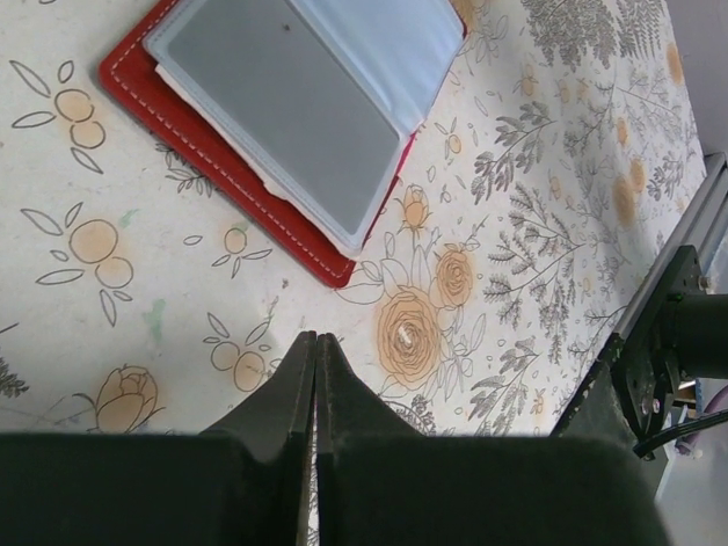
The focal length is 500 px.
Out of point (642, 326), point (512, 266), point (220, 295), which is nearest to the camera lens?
point (220, 295)

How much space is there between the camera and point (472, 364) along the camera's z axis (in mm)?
238

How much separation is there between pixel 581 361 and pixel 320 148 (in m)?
0.23

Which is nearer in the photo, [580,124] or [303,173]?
[303,173]

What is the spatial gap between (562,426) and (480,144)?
0.17 metres

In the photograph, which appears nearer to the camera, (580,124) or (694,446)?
(580,124)

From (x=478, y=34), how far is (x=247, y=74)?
0.16 m

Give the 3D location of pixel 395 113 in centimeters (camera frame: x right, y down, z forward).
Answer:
(1.2, -6.3, 19.9)

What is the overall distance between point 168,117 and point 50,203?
4.0 centimetres

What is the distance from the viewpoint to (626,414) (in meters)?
0.35

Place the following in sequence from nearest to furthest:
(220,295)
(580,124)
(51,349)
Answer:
(51,349), (220,295), (580,124)

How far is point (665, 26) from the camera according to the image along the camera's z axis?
1.630ft

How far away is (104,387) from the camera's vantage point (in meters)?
0.13

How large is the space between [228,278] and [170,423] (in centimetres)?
4.6

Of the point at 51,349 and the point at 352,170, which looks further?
the point at 352,170

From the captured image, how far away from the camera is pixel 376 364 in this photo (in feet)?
0.64

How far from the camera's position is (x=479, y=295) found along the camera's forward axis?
247 mm

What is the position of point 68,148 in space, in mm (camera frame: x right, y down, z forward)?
(-78, -33, 126)

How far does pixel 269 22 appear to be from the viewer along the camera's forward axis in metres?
0.16

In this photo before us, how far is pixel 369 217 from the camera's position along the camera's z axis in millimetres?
188

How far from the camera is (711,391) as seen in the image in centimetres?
46.7

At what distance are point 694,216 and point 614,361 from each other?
25.2 cm

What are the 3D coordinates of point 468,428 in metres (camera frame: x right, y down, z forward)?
(0.048, 0.072, 0.233)
